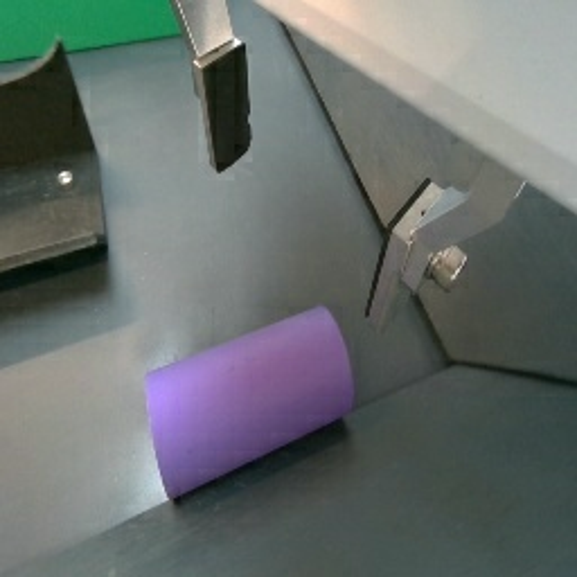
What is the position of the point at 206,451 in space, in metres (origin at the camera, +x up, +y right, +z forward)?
(-0.057, -0.036, 0.164)

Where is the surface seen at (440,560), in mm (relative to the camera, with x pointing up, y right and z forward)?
(-75, 58, 127)

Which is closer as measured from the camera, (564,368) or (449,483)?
(449,483)

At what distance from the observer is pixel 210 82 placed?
137 mm

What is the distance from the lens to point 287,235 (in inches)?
10.83

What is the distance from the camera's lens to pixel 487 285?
22.3cm

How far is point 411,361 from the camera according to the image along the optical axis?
9.43 inches

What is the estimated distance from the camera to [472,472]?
156 millimetres

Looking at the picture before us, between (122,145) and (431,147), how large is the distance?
0.825ft

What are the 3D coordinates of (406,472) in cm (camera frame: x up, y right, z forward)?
(-6.5, 5.9, 16.5)

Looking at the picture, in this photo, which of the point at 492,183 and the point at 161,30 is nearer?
the point at 492,183

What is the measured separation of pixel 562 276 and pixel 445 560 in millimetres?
146

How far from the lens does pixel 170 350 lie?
0.23 meters

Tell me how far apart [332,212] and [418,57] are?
222 mm

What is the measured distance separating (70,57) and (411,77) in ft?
1.27

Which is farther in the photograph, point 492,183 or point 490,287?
point 490,287

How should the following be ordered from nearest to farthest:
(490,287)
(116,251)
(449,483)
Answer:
(449,483) → (490,287) → (116,251)

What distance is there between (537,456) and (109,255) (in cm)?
26.8

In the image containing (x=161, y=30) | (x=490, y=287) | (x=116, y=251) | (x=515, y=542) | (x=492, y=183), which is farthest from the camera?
(x=161, y=30)

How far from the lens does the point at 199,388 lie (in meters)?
0.17

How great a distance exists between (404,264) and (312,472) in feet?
0.33

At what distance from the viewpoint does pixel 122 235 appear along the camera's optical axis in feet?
0.85

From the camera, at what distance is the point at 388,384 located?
0.758ft
